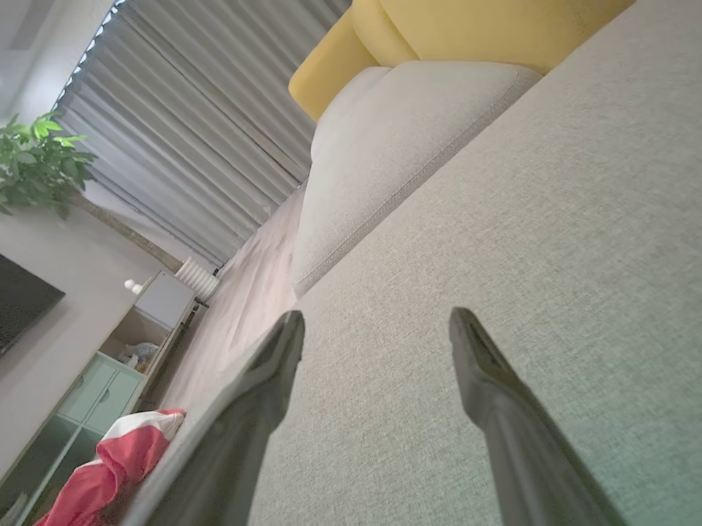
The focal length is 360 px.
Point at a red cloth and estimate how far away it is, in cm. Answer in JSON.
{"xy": [103, 481], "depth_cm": 43.5}
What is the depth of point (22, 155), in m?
2.42
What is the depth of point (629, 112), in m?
0.23
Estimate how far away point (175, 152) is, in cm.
340.4
